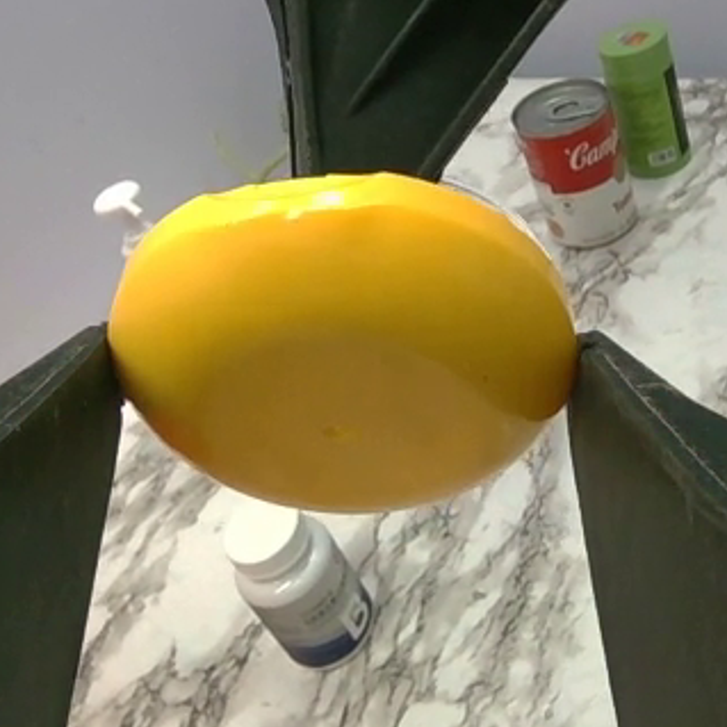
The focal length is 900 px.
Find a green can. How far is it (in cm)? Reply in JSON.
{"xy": [636, 51], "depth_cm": 61.9}
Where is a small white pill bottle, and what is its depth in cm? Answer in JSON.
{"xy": [297, 580], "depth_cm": 41.2}
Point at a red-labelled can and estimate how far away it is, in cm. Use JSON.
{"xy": [566, 124], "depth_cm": 59.0}
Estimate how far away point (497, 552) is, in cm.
6.3
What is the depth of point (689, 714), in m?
0.031
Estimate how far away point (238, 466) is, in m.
0.115
